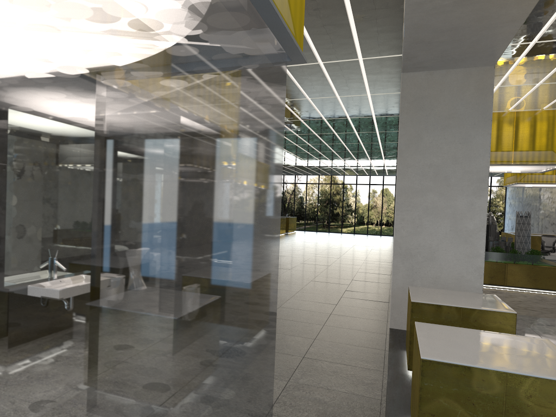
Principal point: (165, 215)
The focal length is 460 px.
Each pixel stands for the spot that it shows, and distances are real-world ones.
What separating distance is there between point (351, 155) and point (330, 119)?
1263cm

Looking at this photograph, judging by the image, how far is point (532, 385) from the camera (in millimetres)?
3881

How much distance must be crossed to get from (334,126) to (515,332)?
14.1 metres

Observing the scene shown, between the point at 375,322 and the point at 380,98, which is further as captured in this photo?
the point at 380,98

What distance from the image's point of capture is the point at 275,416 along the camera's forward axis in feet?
17.9

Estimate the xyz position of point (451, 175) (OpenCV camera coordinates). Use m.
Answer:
(5.74, -0.81, 9.30)

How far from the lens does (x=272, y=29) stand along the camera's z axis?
360 centimetres

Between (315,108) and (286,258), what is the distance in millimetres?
8496

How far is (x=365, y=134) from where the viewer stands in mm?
20981

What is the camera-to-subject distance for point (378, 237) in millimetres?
42393

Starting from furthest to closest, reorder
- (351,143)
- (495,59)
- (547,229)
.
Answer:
1. (547,229)
2. (351,143)
3. (495,59)

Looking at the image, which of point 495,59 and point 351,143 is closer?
point 495,59

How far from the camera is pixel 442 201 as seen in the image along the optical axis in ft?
30.8

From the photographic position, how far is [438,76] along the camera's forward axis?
9.38m

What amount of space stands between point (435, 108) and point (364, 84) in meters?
3.52

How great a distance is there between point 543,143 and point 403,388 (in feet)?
42.9

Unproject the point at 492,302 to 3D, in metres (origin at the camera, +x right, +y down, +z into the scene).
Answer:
(4.97, 1.31, 7.04)

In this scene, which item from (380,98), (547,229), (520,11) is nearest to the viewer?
(520,11)

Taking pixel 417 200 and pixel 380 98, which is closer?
pixel 417 200

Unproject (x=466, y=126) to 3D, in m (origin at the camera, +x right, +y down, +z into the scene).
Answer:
(5.96, -1.76, 9.18)

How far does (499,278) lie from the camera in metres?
15.7

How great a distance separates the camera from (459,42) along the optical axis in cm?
782

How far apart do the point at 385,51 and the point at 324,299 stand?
20.9 ft
